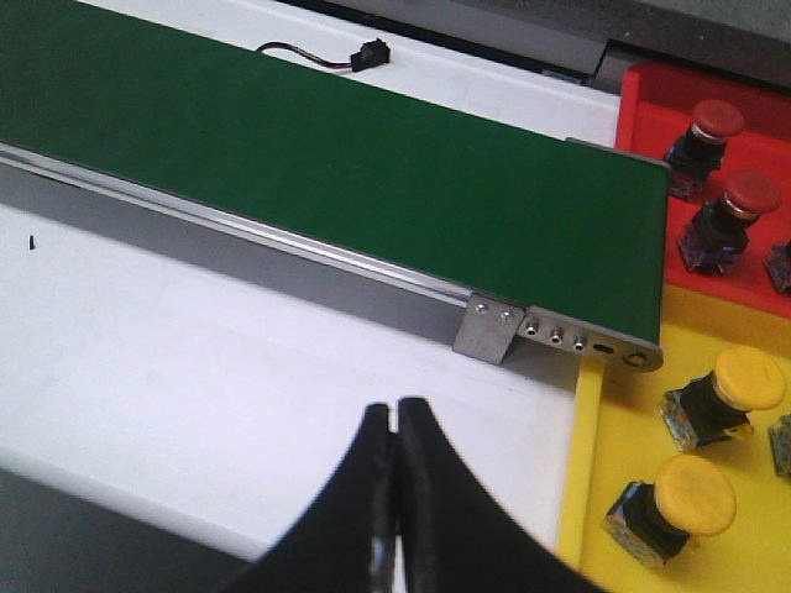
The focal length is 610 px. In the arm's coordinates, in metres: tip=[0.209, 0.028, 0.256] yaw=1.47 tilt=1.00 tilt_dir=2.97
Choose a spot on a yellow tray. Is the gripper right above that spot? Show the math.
Yellow tray: pixel (577, 494)
Spot straight below the gripper: below the image
Gap right in the image ≈ 0.119 m
Gap up in the image ≈ 0.063 m
Image right, in the arm's axes = (cos(yaw), sin(yaw)) = (cos(1.47), sin(1.47)) = (0.101, 0.995)
Image up, in the arm's axes = (-sin(yaw), cos(yaw)) = (-0.995, 0.101)
Move = gap right × image right + gap up × image up = 0.119 × (0.101, 0.995) + 0.063 × (-0.995, 0.101) = (-0.051, 0.125) m
Target = tip + move = (0.209, 0.028) + (-0.051, 0.125) = (0.158, 0.153) m
Distance to move = √((-0.051)² + 0.125²) = 0.135 m
Lined up (within 0.02 m)? 0.135 ≥ 0.02, so no
